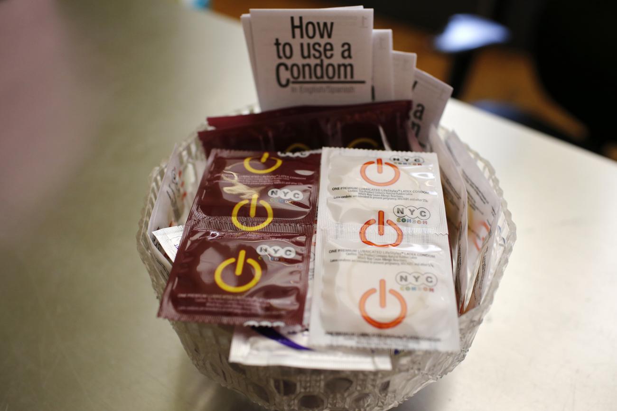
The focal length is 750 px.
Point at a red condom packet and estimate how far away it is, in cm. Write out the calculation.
Position in the image: (316, 128)
Endpoints: (199, 133), (408, 123)
Size in the image = √((408 − 199)² + (133 − 123)²) = 209 px
Actual size ≈ 11.3 cm
Depth = focal length × actual size ÷ size in the image = 750 × 11.3 ÷ 209 = 40.6 cm
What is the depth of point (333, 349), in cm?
30.0
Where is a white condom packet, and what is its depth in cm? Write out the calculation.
Position in the image: (382, 253)
Endpoints: (372, 151), (391, 347)
Size in the image = √((391 − 372)² + (347 − 151)²) = 197 px
Actual size ≈ 8.6 cm
Depth = focal length × actual size ÷ size in the image = 750 × 8.6 ÷ 197 = 32.7 cm
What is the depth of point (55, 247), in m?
0.42
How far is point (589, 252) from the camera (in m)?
0.42
